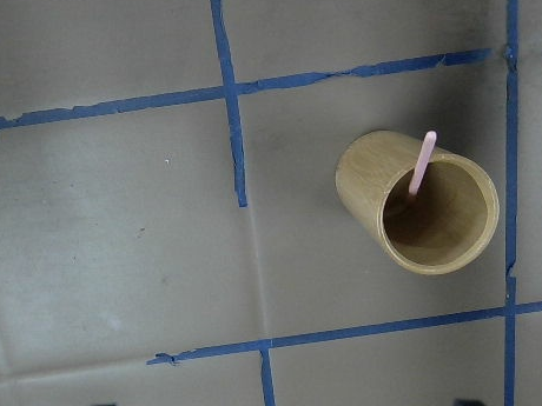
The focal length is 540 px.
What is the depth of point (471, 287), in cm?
51.0
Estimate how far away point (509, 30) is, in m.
0.446
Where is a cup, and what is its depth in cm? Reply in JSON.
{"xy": [436, 230], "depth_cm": 42.0}
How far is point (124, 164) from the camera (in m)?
0.467
